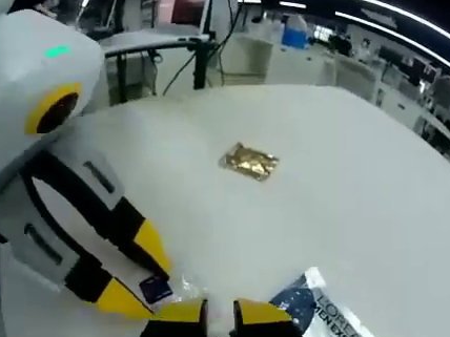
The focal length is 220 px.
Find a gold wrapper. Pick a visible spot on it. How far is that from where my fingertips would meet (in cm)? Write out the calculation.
Where the fingertips would meet: at (240, 292), depth ≈ 12.8 cm
Gold wrapper: at (245, 161), depth ≈ 29.0 cm
Forward = object depth − fingertip depth = 29.0 − 12.8 = 16.2 cm
Right of the fingertips ≈ 1.9 cm
Down from the fingertips ≈ -10.9 cm
Total distance = √(forward² + right² + down²) = √(16.2² + 1.9² + (-10.9)²) = 19.6 cm
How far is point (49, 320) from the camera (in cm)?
12.0
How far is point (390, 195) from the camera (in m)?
0.284
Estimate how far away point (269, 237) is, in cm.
20.8
